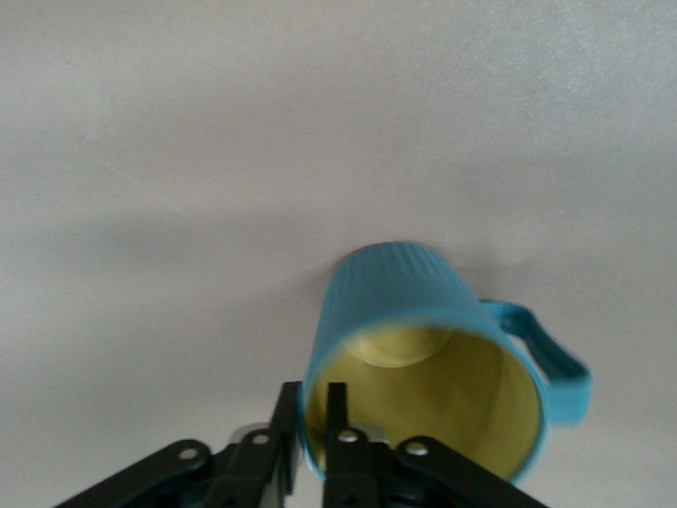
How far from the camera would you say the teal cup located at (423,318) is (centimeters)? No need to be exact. The camera is 14cm from the teal cup located at (423,318).
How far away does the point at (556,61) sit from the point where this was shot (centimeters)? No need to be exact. Roughly 19cm from the viewpoint.
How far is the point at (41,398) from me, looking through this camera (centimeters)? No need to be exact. It's roughly 26cm from the lens.
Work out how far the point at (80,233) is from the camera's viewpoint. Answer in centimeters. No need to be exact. It's about 23cm away.
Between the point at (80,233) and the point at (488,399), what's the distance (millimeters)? roughly 227mm
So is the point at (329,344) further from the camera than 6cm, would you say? Yep
